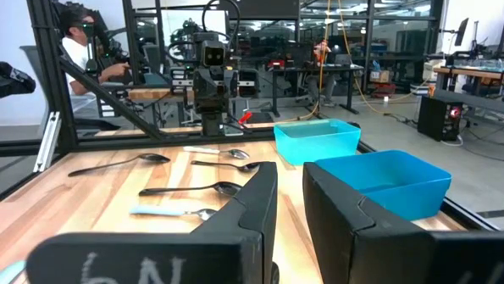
Q1. How far do the arm's fingertips sit from the light-blue handle at [153, 210]? Roughly is fine.
A1. Around 367 mm

Q2. Distance the end effector must still advance to draw level with the metal spoon at [246, 169]? Roughly is fine.
A2. Around 387 mm

Q3. Right or left: which way to slide the gripper toward the metal spoon at [246, 169]?
A3. Left

